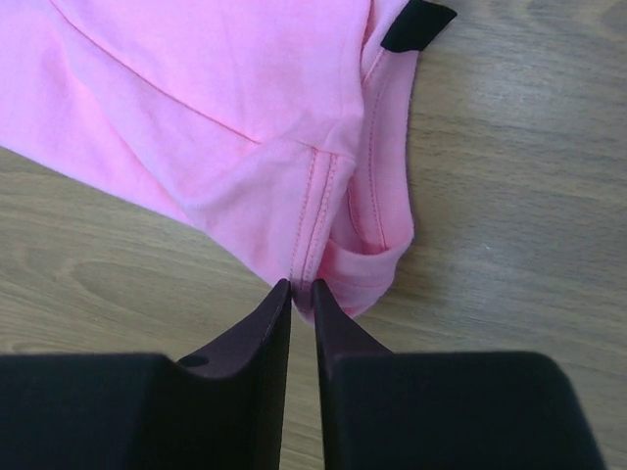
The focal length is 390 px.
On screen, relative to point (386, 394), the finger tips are higher.
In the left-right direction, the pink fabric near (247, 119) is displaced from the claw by 22mm left.
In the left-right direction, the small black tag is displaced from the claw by 38mm right.
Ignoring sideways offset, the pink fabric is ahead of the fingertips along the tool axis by 55mm.
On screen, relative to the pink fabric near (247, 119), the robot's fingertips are lower.
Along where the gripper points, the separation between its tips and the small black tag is 45mm.
